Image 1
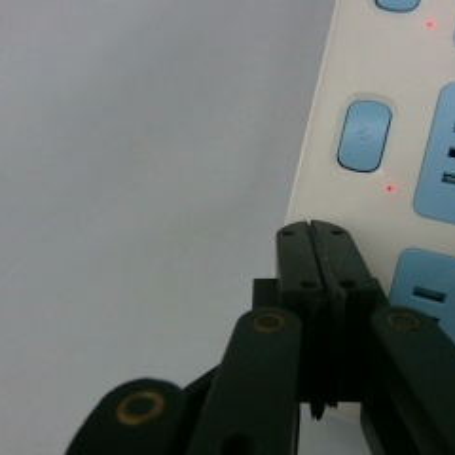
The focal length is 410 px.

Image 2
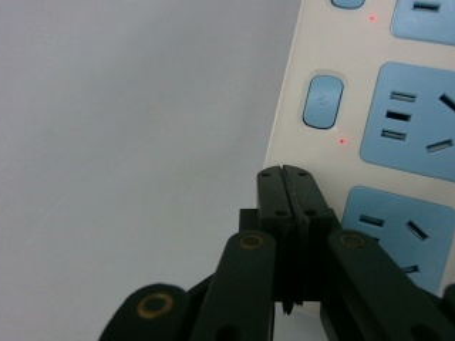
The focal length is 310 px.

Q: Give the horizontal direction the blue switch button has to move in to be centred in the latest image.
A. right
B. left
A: B
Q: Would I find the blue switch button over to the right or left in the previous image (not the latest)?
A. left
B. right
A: B
